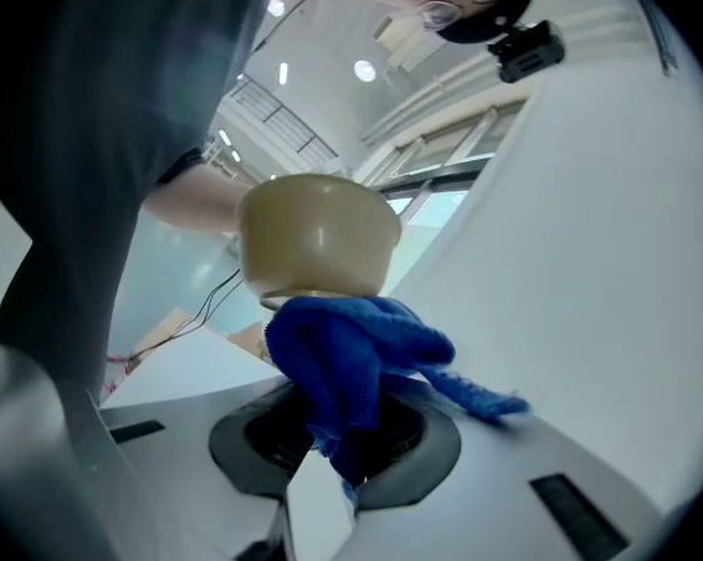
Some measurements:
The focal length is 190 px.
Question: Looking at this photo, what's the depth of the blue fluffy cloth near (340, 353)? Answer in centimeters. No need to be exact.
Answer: 8 cm

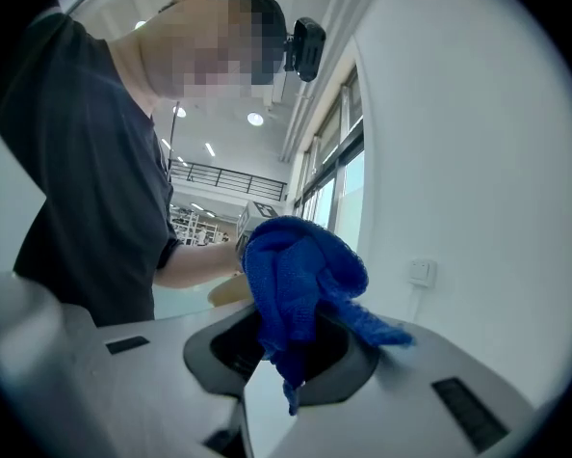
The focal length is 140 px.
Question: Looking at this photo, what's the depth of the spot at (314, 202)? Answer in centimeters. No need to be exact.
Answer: 267 cm

